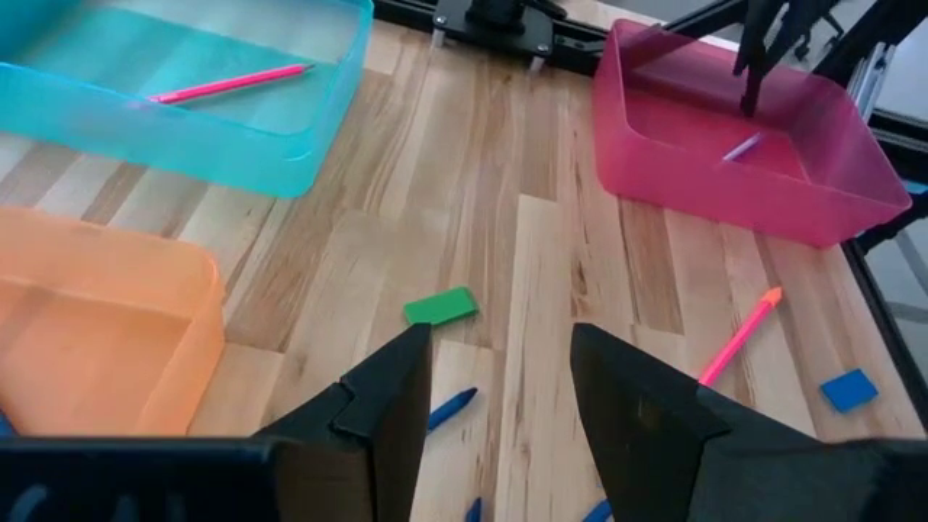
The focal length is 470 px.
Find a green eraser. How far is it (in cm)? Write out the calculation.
Location: (450, 305)
Edge pixels: (408, 318), (473, 298)
Apparent size = sqrt((473 - 408)^2 + (318 - 298)^2) = 68 px
Physical size ≈ 4.6 cm
Distance = focal length * physical size / apparent size = 470 * 4.6 / 68 = 31.8 cm
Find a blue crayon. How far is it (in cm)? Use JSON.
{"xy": [453, 406], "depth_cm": 27.3}
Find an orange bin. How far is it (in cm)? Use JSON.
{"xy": [110, 292], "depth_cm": 26.8}
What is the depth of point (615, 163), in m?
0.390
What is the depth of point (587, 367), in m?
0.094
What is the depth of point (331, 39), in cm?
45.2
